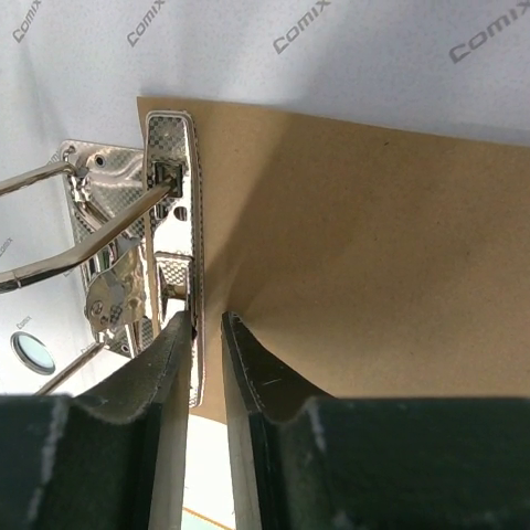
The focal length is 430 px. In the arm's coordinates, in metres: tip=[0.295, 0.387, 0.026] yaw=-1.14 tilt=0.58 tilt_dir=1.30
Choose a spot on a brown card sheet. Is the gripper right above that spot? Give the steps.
Brown card sheet: pixel (384, 256)
Spot straight below the gripper: (205, 316)
Gap right in the picture ≈ 0.052 m
Gap up in the picture ≈ 0.038 m
Picture right, in the arm's axes = (cos(yaw), sin(yaw)) = (cos(-1.14), sin(-1.14)) = (0.418, -0.909)
Picture up, in the arm's axes = (-sin(yaw), cos(yaw)) = (0.909, 0.418)
Move = gap right * picture right + gap up * picture up = 0.052 * (0.418, -0.909) + 0.038 * (0.909, 0.418) = (0.056, -0.031) m
Goal = tip + move = (0.295, 0.387) + (0.056, -0.031) = (0.351, 0.356) m
Distance to move = sqrt(0.056^2 + (-0.031)^2) = 0.064 m
Lined up (within 0.02 m)? 0.064 >= 0.02, so no
